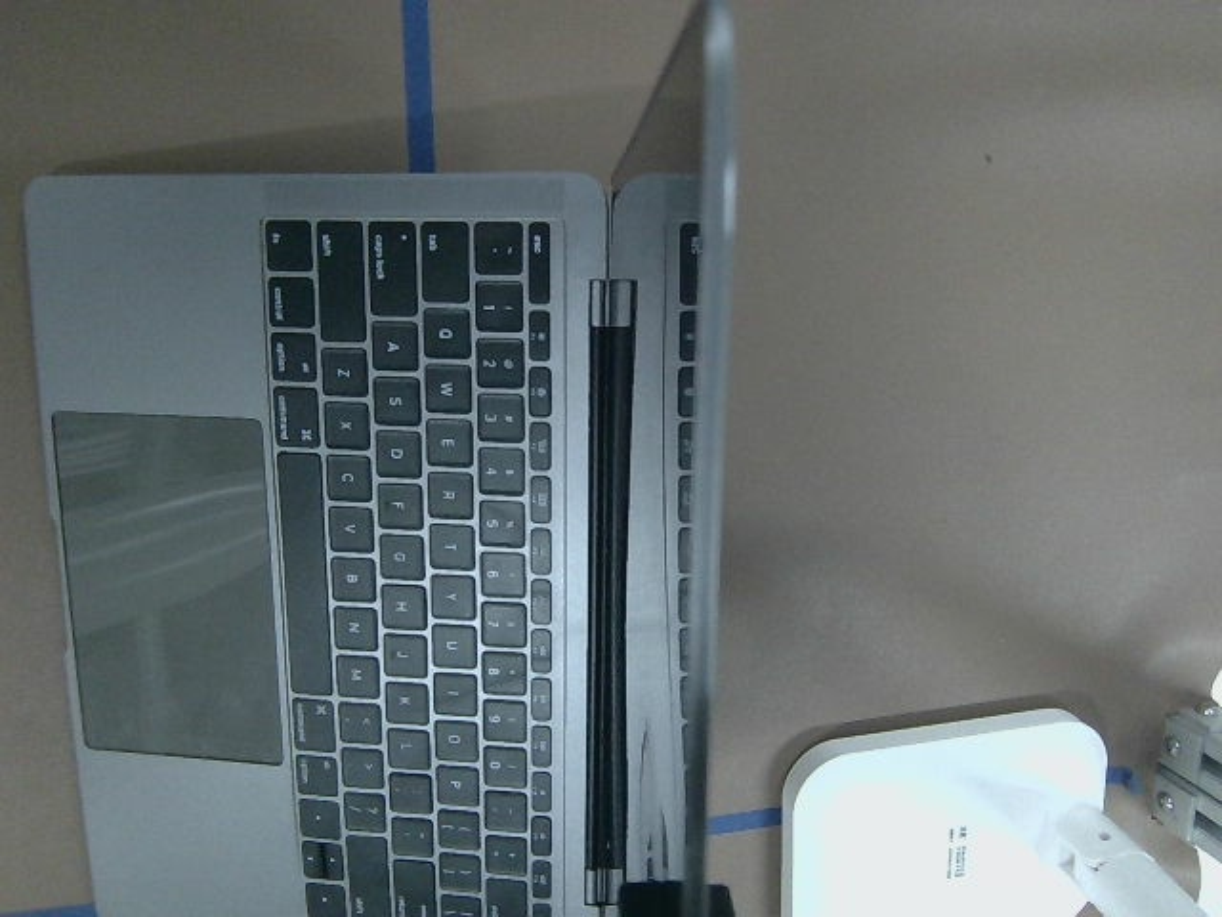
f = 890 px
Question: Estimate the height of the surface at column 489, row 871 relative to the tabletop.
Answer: It's 19 millimeters up.

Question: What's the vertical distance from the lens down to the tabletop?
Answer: It's 354 millimeters up.

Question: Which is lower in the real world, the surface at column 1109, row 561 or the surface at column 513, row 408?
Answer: The surface at column 1109, row 561 is lower.

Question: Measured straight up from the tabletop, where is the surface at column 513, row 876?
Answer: It's 20 millimeters up.

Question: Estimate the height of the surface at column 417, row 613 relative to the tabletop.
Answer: Its height is 17 millimeters.

